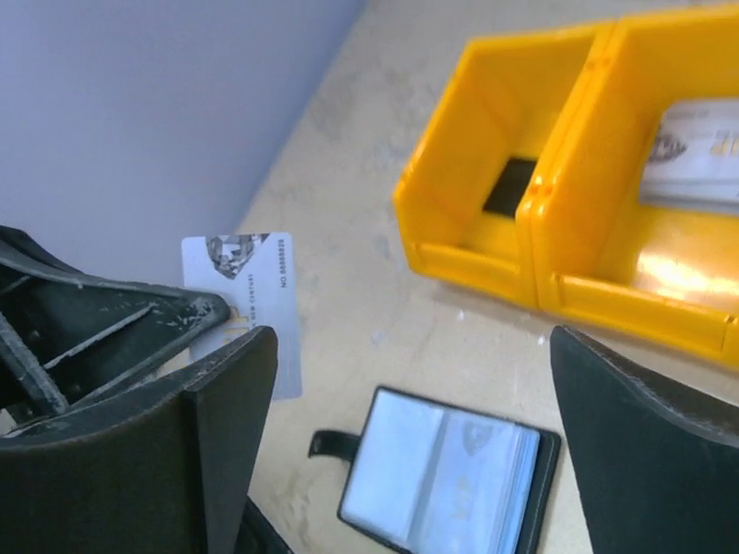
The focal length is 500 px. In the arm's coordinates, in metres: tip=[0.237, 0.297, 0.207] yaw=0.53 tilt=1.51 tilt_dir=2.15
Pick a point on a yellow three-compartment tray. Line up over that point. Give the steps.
Yellow three-compartment tray: pixel (726, 285)
Spot straight below the gripper: (625, 465)
Gap right in the image ~ 0.077 m
Gap up in the image ~ 0.085 m
Image right, in the arm's axes = (cos(yaw), sin(yaw)) = (cos(0.53), sin(0.53)) = (0.863, 0.506)
Image up, in the arm's axes = (-sin(yaw), cos(yaw)) = (-0.506, 0.863)
Move = gap right * image right + gap up * image up = 0.077 * (0.863, 0.506) + 0.085 * (-0.506, 0.863) = (0.023, 0.112) m
New position = tip + move = (0.237, 0.297) + (0.023, 0.112) = (0.260, 0.409) m
Distance to move = sqrt(0.023**2 + 0.112**2) = 0.114 m
Already lined up (within 0.02 m)? 0.114 >= 0.02, so no
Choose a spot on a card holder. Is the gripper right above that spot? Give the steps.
Card holder: pixel (447, 487)
Spot straight below the gripper: (625, 465)
Gap right in the image ~ -0.111 m
Gap up in the image ~ 0.002 m
Image right, in the arm's axes = (cos(yaw), sin(yaw)) = (cos(0.53), sin(0.53)) = (0.863, 0.506)
Image up, in the arm's axes = (-sin(yaw), cos(yaw)) = (-0.506, 0.863)
Move = gap right * image right + gap up * image up = -0.111 * (0.863, 0.506) + 0.002 * (-0.506, 0.863) = (-0.097, -0.054) m
New position = tip + move = (0.237, 0.297) + (-0.097, -0.054) = (0.140, 0.243) m
Distance to move = sqrt((-0.097)**2 + (-0.054)**2) = 0.111 m
Lined up (within 0.02 m)? 0.111 >= 0.02, so no
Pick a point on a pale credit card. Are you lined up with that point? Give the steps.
Pale credit card: pixel (237, 264)
Spot straight below the gripper: (625, 465)
Gap right in the image ~ -0.115 m
Gap up in the image ~ 0.078 m
Image right, in the arm's axes = (cos(yaw), sin(yaw)) = (cos(0.53), sin(0.53)) = (0.863, 0.506)
Image up, in the arm's axes = (-sin(yaw), cos(yaw)) = (-0.506, 0.863)
Move = gap right * image right + gap up * image up = -0.115 * (0.863, 0.506) + 0.078 * (-0.506, 0.863) = (-0.139, 0.009) m
New position = tip + move = (0.237, 0.297) + (-0.139, 0.009) = (0.098, 0.306) m
Distance to move = sqrt((-0.139)**2 + 0.009**2) = 0.139 m
Lined up (within 0.02 m)? 0.139 >= 0.02, so no
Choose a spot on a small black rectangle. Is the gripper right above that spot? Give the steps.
Small black rectangle: pixel (505, 196)
Spot straight below the gripper: (625, 465)
Gap right in the image ~ -0.042 m
Gap up in the image ~ 0.211 m
Image right, in the arm's axes = (cos(yaw), sin(yaw)) = (cos(0.53), sin(0.53)) = (0.863, 0.506)
Image up, in the arm's axes = (-sin(yaw), cos(yaw)) = (-0.506, 0.863)
Move = gap right * image right + gap up * image up = -0.042 * (0.863, 0.506) + 0.211 * (-0.506, 0.863) = (-0.143, 0.161) m
New position = tip + move = (0.237, 0.297) + (-0.143, 0.161) = (0.094, 0.458) m
Distance to move = sqrt((-0.143)**2 + 0.161**2) = 0.215 m
Lined up (within 0.02 m)? 0.215 >= 0.02, so no
